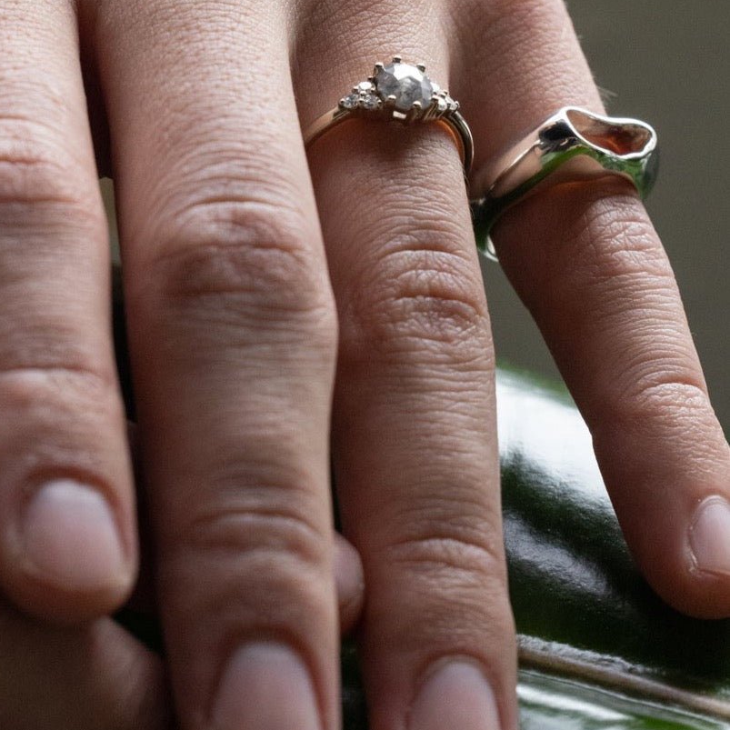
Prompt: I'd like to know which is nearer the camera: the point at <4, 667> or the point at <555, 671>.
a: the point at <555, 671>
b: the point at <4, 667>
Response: b: the point at <4, 667>

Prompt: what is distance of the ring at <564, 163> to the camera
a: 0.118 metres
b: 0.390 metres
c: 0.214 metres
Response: c: 0.214 metres

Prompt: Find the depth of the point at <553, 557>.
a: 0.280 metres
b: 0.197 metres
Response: b: 0.197 metres

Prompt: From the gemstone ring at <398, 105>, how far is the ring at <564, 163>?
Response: 0.027 metres

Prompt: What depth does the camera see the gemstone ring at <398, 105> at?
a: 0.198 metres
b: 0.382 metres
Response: a: 0.198 metres

